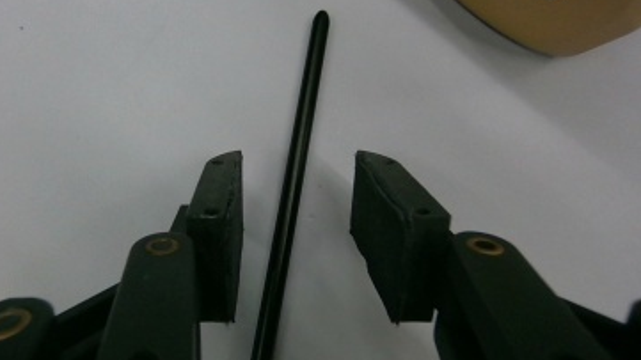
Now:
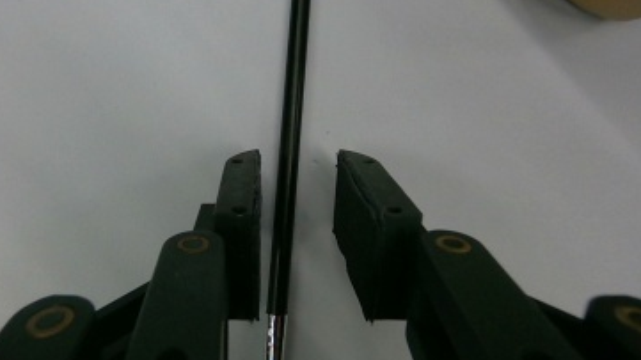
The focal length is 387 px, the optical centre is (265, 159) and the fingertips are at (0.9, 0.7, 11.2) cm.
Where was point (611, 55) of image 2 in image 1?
[568, 87]
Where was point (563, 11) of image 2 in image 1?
[515, 53]
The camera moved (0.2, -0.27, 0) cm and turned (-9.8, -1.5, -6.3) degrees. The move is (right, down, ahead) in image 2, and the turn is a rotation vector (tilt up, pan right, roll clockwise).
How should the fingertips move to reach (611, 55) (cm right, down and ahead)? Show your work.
Match in image 1: (568, 87)
Lens distortion: small
Without the rotation = (568, 87) rotated by (9.8, 1.5, 6.3) degrees = (608, 51)
Parallax in y = 51 - 55 = -4 px, too small to triangulate
Depth by eye: about 12.1 cm
Right of the camera = (x - centre x) * depth / focal length = (611 - 265) * 12.1 / 387 = 10.8 cm
Down from the camera = (y - centre y) * depth / focal length = (55 - 159) * 12.1 / 387 = -3.3 cm
Offset = (right, down, depth) - fingertips = (10.8, -3.3, 12.1) - (0.9, 0.7, 11.2) = (9.9, -4.0, 0.9) cm
Between the fingers? no
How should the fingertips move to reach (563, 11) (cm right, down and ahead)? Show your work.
Match in image 1: (515, 53)
Lens distortion: small
Without the rotation = (515, 53) rotated by (9.8, 1.5, 6.3) degrees = (560, 7)
Parallax in y = 7 - 11 = -4 px, too small to triangulate
Depth by eye: about 12.1 cm
Right of the camera = (x - centre x) * depth / focal length = (563 - 265) * 12.1 / 387 = 9.3 cm
Down from the camera = (y - centre y) * depth / focal length = (11 - 159) * 12.1 / 387 = -4.6 cm
Offset = (right, down, depth) - fingertips = (9.3, -4.6, 12.1) - (0.9, 0.7, 11.2) = (8.4, -5.3, 0.9) cm
Between the fingers? no
